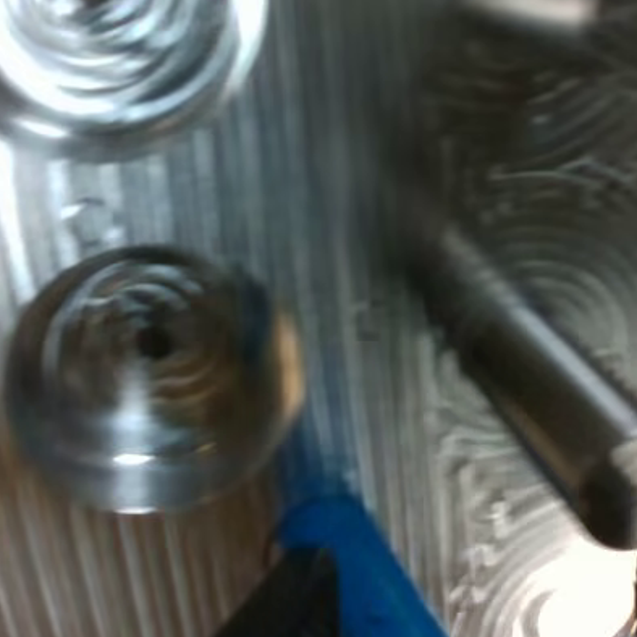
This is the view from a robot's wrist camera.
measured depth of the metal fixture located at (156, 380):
0.148 m
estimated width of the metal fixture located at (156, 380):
0.041 m
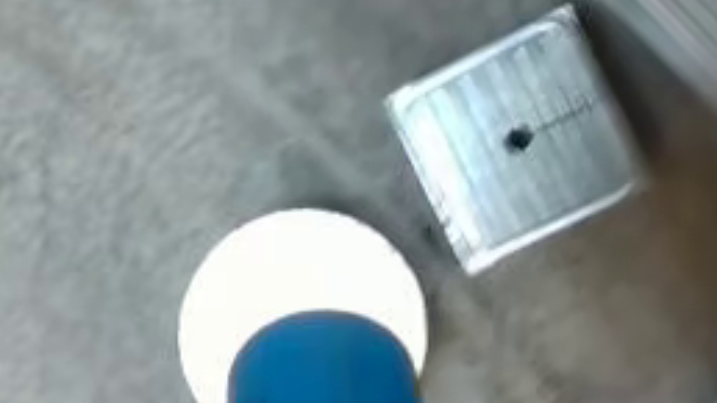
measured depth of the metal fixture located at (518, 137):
0.331 m
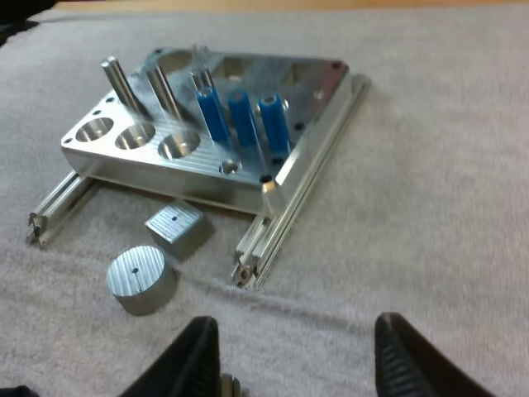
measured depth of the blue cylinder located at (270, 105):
0.398 m
